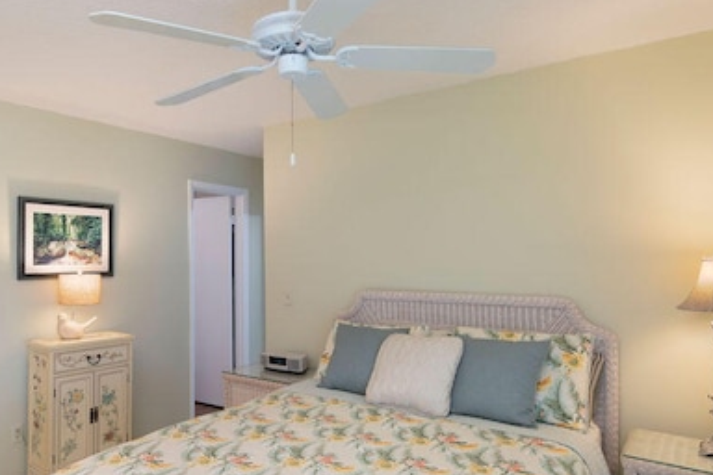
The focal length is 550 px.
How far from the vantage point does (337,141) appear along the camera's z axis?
3.75m

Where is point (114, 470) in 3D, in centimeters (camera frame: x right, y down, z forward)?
(-82, 78, 171)

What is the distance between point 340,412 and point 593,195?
168cm

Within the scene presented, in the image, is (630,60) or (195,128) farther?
(195,128)

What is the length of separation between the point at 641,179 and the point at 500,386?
4.04 ft

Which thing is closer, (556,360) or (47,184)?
(556,360)

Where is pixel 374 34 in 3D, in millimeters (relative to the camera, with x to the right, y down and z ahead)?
(59, -893, 2477)

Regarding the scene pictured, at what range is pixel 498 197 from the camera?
323cm

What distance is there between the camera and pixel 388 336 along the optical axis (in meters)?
2.98

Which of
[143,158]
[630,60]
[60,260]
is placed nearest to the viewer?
[630,60]

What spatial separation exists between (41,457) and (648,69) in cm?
396

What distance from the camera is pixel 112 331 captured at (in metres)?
3.78

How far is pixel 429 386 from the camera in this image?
261 cm

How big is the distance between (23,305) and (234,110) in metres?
1.90

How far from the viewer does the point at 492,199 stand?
3.25 m

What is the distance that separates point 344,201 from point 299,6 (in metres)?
1.70

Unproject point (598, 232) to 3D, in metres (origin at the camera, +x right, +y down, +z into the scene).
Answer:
(1.19, -0.02, 2.96)

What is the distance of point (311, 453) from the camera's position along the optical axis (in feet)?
6.58

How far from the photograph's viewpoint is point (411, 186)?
3.49 meters

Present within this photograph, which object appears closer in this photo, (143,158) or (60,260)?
(60,260)

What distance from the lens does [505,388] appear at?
8.40ft

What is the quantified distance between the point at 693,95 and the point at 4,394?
409 cm

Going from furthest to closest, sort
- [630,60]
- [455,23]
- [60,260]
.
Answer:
[60,260] > [630,60] > [455,23]
